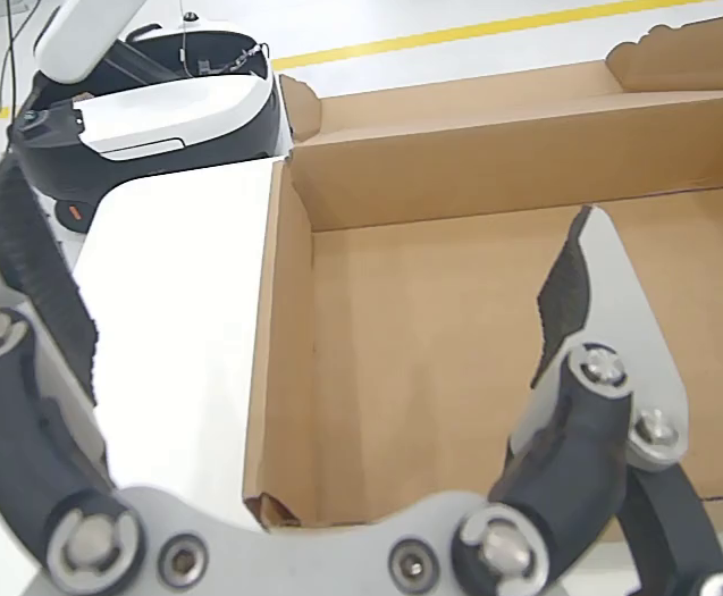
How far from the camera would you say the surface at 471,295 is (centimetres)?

Approx. 33.9 cm

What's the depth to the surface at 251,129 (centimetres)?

Approx. 129.6 cm

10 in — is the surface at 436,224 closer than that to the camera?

No

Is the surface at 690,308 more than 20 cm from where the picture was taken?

Yes

